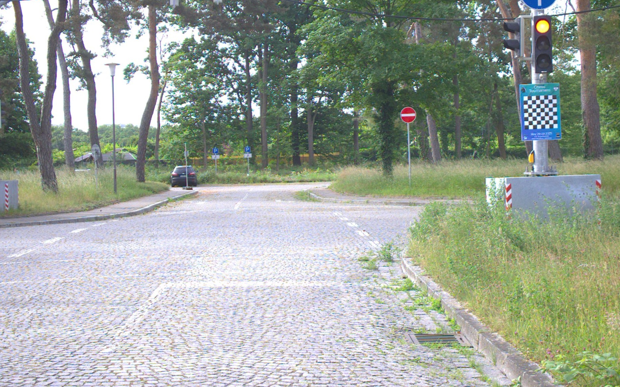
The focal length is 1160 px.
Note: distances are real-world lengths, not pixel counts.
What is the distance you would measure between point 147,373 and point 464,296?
185 inches

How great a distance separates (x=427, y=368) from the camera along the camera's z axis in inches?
344

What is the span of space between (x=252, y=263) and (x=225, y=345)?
7.52 meters

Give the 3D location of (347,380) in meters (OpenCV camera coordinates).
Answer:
(0.26, 1.29, 8.07)

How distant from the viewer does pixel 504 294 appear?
11.2 meters

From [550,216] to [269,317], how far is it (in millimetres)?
4534

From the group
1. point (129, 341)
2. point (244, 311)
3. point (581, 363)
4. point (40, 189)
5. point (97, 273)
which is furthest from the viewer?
point (40, 189)

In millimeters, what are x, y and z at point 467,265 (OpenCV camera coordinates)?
(1770, 801, 13030)

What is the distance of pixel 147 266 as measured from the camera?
16619mm

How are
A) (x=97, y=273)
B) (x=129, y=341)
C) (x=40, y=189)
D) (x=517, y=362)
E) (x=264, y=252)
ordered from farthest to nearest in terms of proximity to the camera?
(x=40, y=189) > (x=264, y=252) > (x=97, y=273) > (x=129, y=341) > (x=517, y=362)

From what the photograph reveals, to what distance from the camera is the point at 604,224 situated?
15.1 meters

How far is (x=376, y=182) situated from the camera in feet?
156

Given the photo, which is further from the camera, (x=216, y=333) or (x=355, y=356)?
(x=216, y=333)

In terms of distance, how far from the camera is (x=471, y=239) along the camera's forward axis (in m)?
14.4

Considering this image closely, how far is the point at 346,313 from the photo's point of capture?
37.6ft

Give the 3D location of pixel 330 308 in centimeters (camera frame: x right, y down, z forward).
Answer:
(21, 118, 1196)

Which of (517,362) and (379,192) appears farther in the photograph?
(379,192)

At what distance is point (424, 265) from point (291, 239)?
267 inches

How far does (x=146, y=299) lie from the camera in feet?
41.6

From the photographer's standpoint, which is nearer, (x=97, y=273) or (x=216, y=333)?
(x=216, y=333)

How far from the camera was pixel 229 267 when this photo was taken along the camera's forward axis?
53.4 feet

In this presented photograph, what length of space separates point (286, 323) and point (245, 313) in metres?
0.73

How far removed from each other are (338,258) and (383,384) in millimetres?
9569
